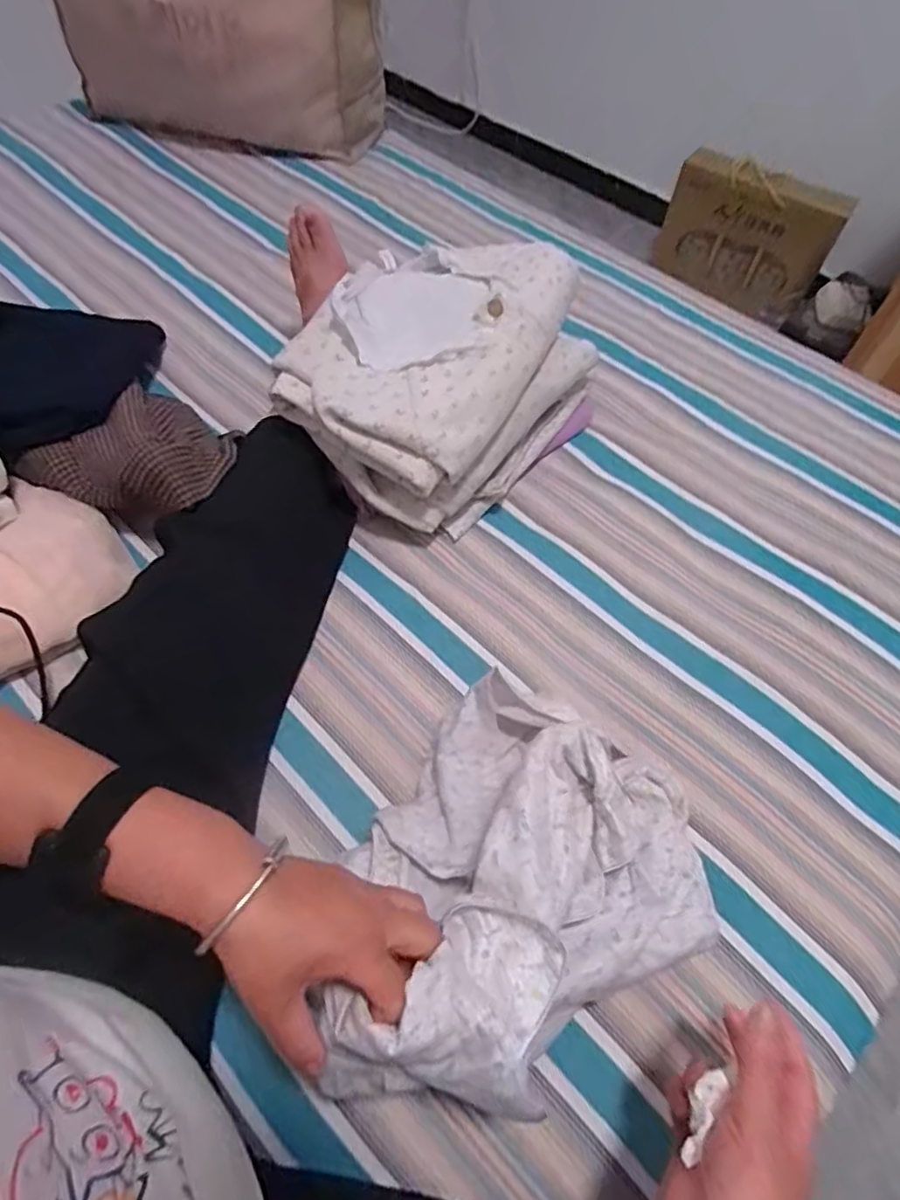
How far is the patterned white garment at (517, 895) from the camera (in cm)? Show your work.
Endpoints: (602, 733), (335, 1100)
Actual span ≈ 30.3 cm
Apparent span = √((602 − 335)² + (1100 − 733)²) = 454 px
Focal length ≈ 630 px
Distance from the camera = focal length × actual span / apparent span = 630 × 30.3 / 454 = 42.0 cm
